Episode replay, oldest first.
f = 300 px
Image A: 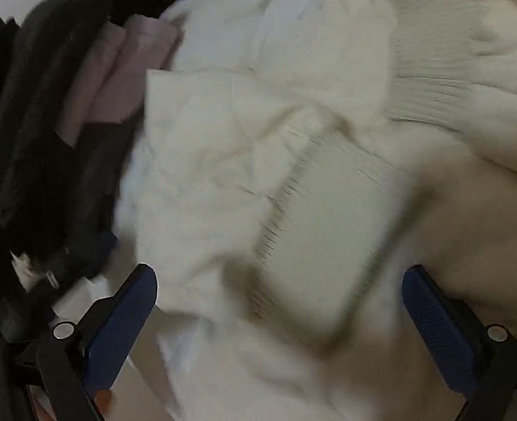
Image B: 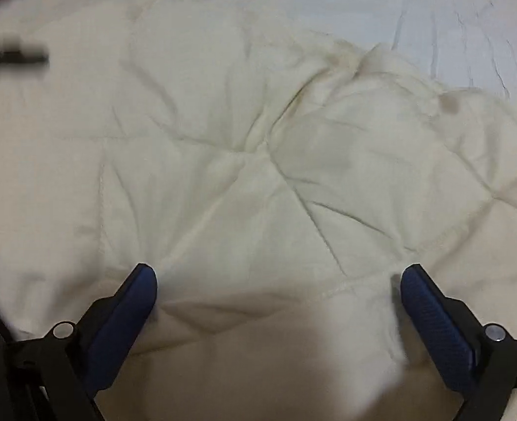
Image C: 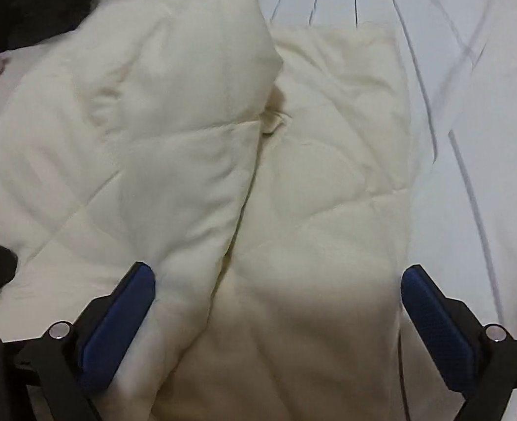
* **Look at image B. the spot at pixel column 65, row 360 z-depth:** 0.06 meters.
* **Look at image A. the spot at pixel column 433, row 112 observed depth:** 0.11 meters.
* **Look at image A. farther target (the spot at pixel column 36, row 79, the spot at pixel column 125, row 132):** The spot at pixel column 125, row 132.
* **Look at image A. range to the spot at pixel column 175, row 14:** 0.30 meters.
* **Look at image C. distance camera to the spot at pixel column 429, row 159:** 0.18 meters.
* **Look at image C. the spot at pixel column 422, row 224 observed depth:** 0.16 meters.
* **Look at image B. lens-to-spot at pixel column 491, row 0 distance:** 0.45 meters.
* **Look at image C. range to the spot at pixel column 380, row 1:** 0.31 meters.
